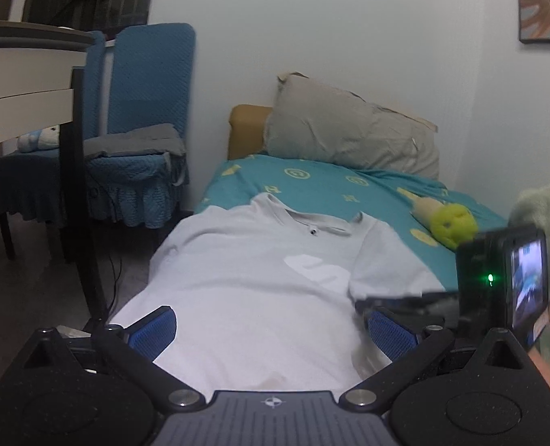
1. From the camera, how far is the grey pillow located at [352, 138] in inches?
40.9 in
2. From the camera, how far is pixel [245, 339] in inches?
11.5 in
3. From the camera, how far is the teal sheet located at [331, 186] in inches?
33.7 in
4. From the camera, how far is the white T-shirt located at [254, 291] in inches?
14.4 in
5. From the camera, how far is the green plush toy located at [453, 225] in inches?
24.0 in
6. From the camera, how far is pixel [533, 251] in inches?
5.1 in
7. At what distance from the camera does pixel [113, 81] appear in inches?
42.2 in
